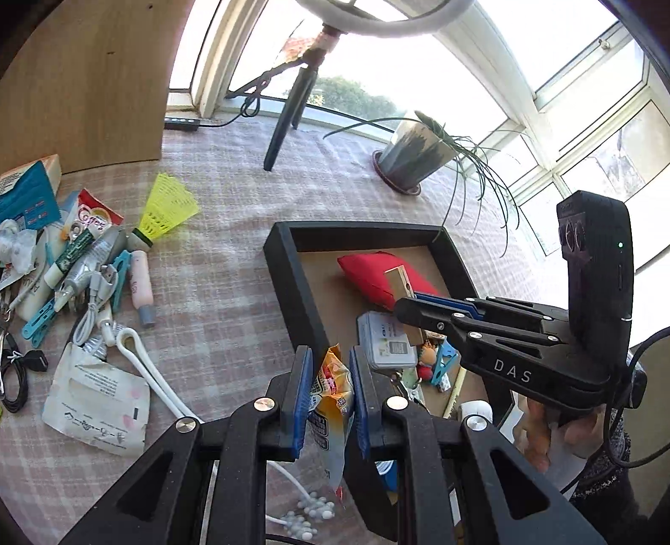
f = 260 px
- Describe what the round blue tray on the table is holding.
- The tray is actually rectangular and black, and it holds a red pouch, a wrapper and other small items.
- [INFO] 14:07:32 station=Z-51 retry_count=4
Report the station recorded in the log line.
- Station Z-51
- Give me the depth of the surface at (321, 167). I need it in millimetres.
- 413 millimetres
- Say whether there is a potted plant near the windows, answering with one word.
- Yes
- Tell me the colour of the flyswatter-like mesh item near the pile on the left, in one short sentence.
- It is bright yellow.
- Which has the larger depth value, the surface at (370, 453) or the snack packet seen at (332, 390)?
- the snack packet seen at (332, 390)
